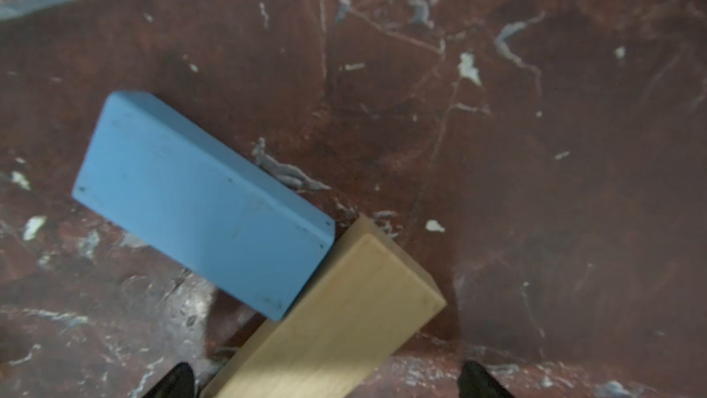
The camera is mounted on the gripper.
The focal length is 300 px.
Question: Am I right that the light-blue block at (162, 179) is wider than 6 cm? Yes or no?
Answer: No.

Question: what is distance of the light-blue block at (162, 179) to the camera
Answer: ~7.2 cm.

